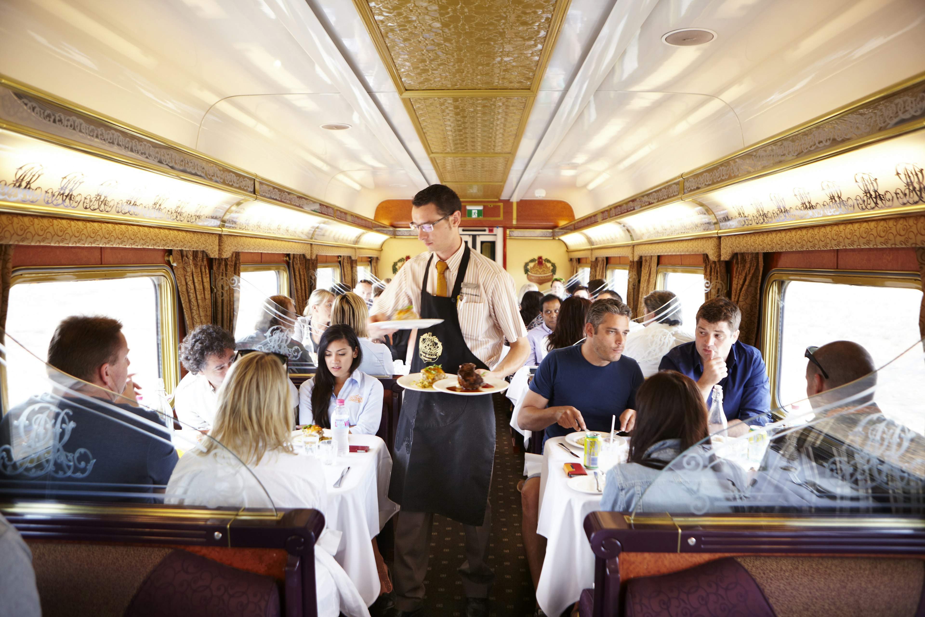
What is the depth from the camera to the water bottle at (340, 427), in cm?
292.0
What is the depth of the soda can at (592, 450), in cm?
265.0
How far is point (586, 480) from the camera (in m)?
2.512
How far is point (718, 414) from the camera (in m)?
2.889
